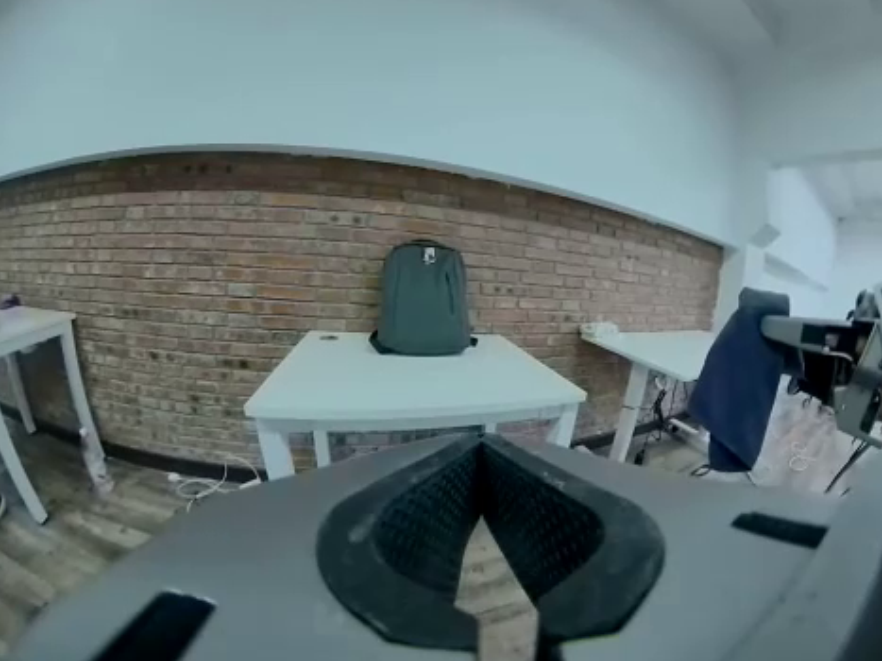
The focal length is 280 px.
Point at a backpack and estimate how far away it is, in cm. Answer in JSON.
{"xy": [424, 297], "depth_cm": 90.3}
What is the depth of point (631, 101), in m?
1.171
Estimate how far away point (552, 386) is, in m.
0.734
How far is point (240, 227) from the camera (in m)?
0.884
